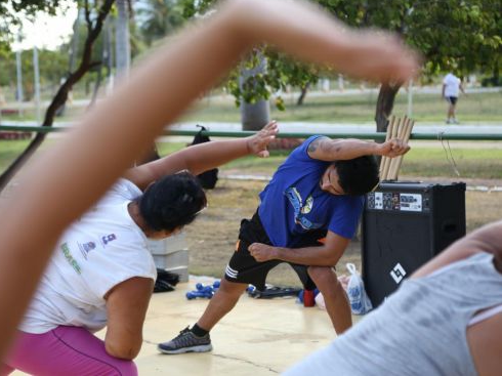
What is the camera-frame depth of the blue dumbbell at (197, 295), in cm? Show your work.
Edges: (185, 295), (213, 294)
Actual size across the view ≈ 23.1 cm
Size in the image = √((213 - 185)² + (295 - 294)²) = 28 px
Focal length ≈ 980 px
Distance = focal length · actual size / size in the image = 980 · 23.1 / 28 = 808.5 cm
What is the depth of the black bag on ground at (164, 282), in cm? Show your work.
Edges: (155, 281), (179, 281)
Actual size across the view ≈ 21.3 cm
Size in the image = 179 - 155 = 24 px
Distance = focal length · actual size / size in the image = 980 · 21.3 / 24 = 869.8 cm
